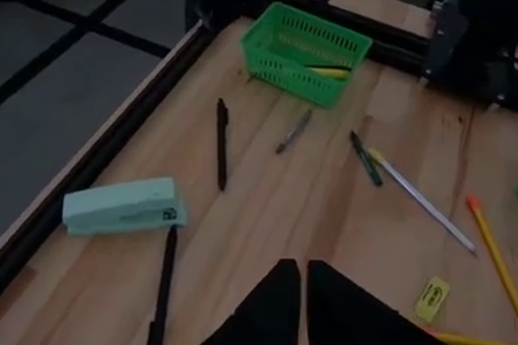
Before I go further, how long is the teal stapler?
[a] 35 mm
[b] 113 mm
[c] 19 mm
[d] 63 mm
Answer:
b
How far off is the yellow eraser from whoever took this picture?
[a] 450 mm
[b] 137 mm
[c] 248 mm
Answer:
a
